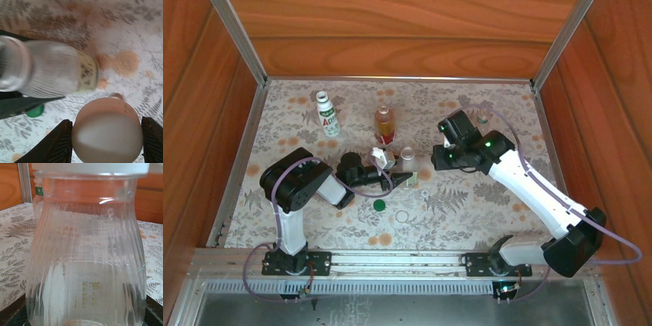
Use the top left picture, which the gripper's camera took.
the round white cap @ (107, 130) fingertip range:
8 mm
